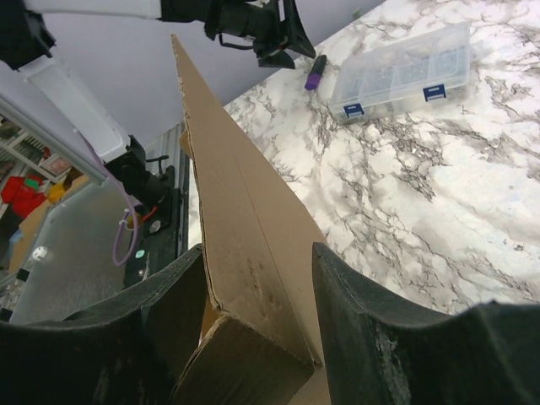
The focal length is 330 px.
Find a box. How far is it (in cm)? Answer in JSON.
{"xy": [418, 72], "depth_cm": 47.7}
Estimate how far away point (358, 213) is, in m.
0.443
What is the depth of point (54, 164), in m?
2.455
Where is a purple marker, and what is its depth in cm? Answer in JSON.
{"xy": [317, 69], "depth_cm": 69.3}
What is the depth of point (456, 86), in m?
0.439
